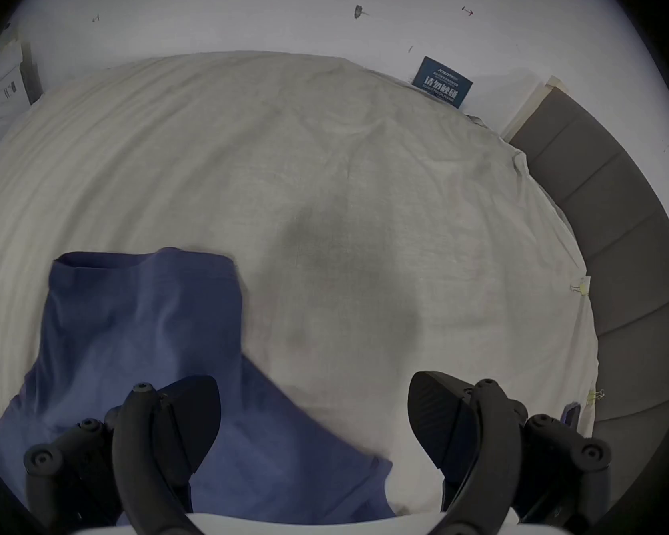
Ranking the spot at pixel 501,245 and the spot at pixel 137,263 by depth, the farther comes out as the spot at pixel 501,245.
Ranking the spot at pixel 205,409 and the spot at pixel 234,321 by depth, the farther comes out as the spot at pixel 234,321.
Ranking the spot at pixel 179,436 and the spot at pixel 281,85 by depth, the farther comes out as the spot at pixel 281,85.
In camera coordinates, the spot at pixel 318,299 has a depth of 15.2 centimeters.
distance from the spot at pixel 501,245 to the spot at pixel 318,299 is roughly 23.8 centimeters
